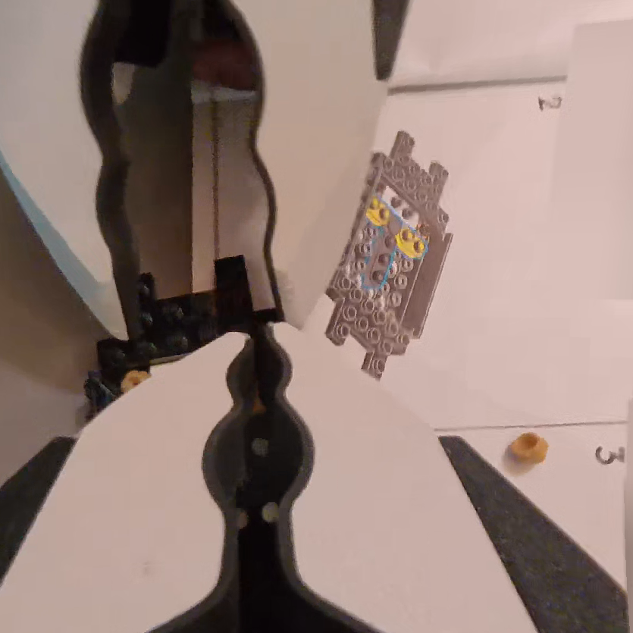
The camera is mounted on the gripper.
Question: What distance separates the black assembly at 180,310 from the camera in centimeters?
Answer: 15.4cm

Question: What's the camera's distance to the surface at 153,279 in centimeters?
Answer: 15.8cm

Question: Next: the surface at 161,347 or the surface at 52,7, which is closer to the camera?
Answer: The surface at 52,7

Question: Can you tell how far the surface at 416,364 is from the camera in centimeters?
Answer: 15.6cm

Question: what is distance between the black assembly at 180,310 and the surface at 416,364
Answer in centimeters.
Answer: 6.1cm

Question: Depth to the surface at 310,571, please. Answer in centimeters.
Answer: 7.1cm

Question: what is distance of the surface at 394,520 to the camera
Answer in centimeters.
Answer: 7.9cm

